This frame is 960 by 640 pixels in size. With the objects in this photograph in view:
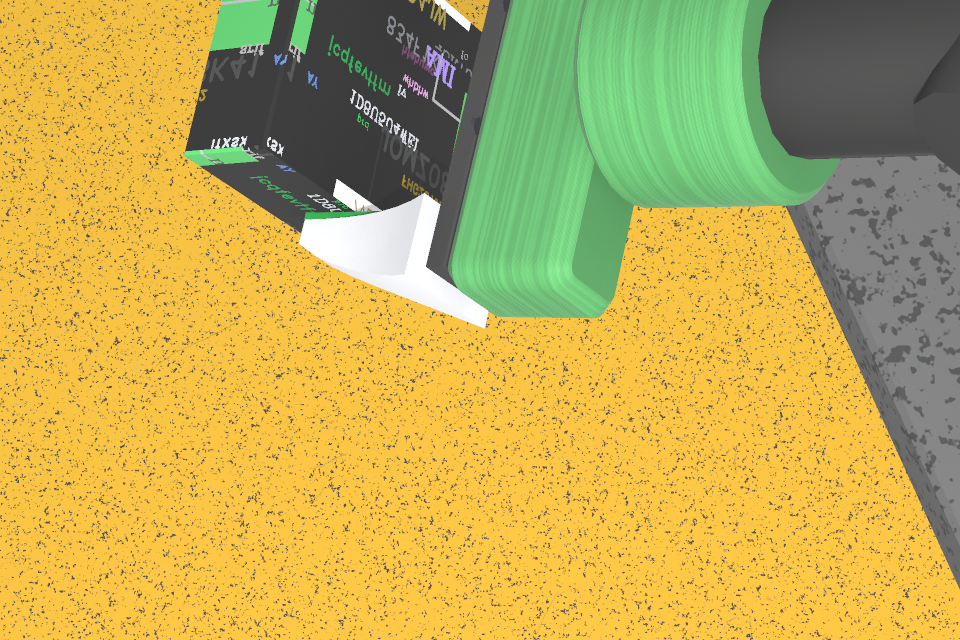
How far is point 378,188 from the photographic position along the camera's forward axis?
620 millimetres

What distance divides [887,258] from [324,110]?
7.70 inches

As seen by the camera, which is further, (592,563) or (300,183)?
(592,563)

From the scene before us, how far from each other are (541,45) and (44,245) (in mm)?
883

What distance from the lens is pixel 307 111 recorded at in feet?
1.96

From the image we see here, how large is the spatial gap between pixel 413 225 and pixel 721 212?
856 millimetres

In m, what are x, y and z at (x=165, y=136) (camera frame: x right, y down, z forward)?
(-0.191, -0.111, 1.434)

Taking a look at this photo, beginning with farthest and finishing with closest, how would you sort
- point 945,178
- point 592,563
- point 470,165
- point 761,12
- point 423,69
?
point 592,563, point 945,178, point 423,69, point 470,165, point 761,12

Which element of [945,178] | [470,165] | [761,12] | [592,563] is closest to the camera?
[761,12]

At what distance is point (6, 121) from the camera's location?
4.717ft

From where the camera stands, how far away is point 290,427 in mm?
1390

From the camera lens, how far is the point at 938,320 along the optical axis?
702 mm

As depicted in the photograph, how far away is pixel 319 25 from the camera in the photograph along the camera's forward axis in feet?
1.97

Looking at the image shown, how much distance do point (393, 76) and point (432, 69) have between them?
0.02m

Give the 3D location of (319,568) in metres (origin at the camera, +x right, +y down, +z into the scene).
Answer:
(-0.093, 0.144, 1.370)

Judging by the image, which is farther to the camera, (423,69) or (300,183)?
(423,69)

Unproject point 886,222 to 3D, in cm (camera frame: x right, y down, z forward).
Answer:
(12.2, -2.9, 71.0)

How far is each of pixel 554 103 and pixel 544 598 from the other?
2.692 feet

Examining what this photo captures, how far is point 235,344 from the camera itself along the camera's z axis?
140.2 cm

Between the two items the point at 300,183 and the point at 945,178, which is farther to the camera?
the point at 945,178

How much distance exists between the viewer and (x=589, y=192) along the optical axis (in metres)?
0.56

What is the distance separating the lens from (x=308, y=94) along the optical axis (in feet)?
1.96
